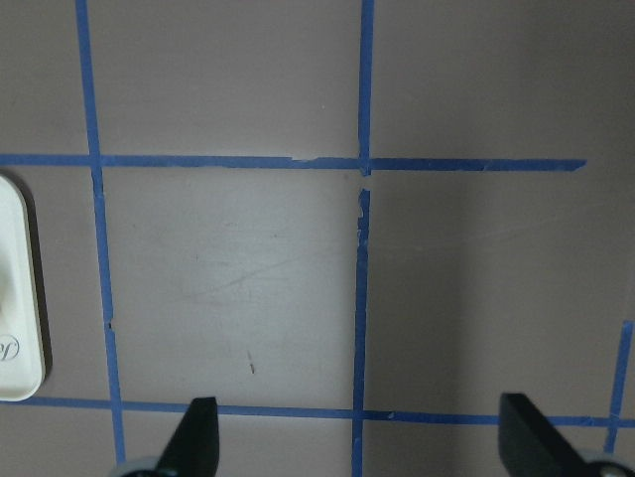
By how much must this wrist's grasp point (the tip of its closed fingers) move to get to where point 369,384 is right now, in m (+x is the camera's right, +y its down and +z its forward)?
(0.035, 0.080, 0.280)

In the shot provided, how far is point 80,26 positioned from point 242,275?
253 millimetres

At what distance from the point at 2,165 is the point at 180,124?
17.0cm

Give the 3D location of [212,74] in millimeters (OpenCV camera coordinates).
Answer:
(-91, -140, 389)

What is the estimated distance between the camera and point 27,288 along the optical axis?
0.435m

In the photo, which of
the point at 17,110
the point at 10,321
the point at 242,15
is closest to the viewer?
the point at 242,15

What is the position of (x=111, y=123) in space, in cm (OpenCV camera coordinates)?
(-18.3, -10.2, 40.3)

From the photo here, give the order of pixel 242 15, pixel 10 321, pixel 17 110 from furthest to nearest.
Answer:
pixel 10 321 > pixel 17 110 > pixel 242 15

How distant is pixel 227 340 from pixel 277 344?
4.8cm

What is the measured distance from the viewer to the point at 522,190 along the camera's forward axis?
15.55 inches

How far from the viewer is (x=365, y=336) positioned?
1.412 ft

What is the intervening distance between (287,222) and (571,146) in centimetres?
25.0

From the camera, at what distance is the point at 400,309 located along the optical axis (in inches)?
16.67

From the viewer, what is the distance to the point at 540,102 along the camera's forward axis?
0.379 metres

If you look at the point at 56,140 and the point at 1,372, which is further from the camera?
the point at 1,372

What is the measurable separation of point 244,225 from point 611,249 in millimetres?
324

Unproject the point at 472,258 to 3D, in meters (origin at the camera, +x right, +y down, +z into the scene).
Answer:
(0.136, 0.016, 0.410)

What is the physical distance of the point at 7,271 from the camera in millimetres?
433

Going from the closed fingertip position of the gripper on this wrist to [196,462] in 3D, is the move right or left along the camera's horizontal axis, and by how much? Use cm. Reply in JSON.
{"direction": "left", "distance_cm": 4.5}

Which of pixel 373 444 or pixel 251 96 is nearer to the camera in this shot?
pixel 251 96

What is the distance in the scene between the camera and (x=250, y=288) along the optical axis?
1.401 ft

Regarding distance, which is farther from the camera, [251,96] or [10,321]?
[10,321]

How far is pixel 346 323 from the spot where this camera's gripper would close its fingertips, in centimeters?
27.0

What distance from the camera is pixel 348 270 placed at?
41.8cm

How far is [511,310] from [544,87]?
0.634 feet

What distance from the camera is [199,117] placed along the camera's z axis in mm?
397

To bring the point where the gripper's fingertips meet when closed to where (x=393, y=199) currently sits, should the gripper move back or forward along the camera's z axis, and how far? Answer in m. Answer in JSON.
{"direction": "forward", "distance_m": 0.242}
